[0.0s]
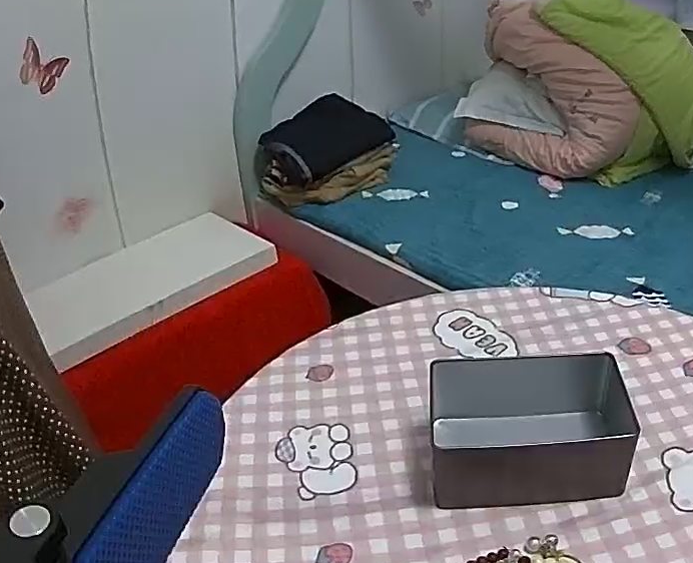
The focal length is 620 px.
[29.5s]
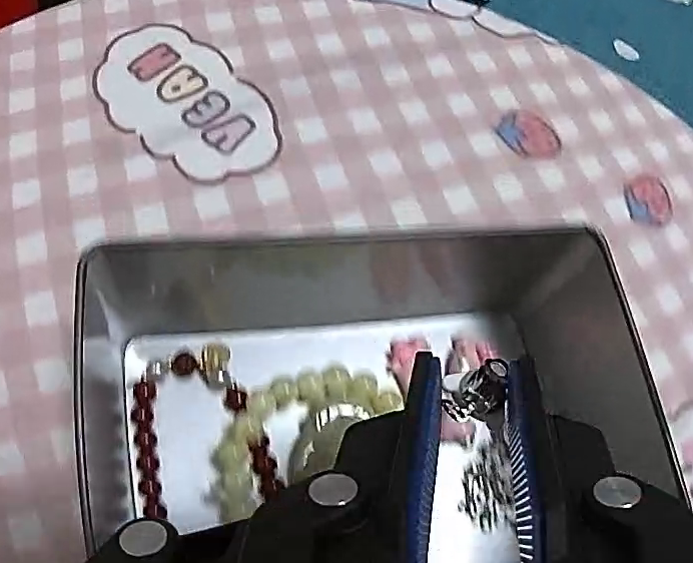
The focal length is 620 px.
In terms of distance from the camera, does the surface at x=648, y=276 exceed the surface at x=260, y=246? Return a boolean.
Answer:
true
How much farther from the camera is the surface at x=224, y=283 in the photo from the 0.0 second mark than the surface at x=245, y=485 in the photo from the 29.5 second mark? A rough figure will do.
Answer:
4 feet
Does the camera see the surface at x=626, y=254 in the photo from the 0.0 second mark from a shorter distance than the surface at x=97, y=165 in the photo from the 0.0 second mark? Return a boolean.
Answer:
true
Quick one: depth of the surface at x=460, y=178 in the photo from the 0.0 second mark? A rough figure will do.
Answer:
about 5 feet
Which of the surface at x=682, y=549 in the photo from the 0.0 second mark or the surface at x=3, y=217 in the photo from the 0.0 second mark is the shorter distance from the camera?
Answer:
the surface at x=682, y=549 in the photo from the 0.0 second mark
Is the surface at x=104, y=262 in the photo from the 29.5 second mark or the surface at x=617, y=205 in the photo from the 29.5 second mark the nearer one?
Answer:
the surface at x=104, y=262 in the photo from the 29.5 second mark
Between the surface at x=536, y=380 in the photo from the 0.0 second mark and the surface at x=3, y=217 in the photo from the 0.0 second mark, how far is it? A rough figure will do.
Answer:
about 4 feet
